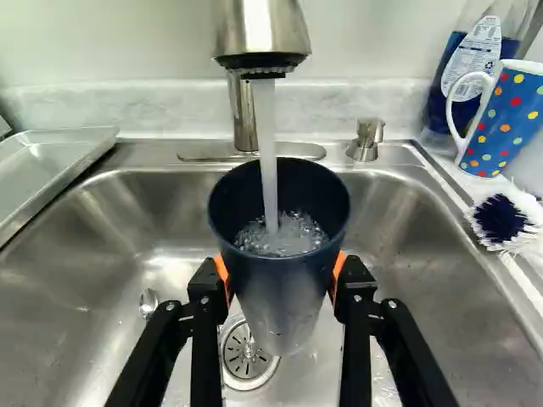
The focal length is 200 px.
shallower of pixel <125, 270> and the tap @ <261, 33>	tap @ <261, 33>
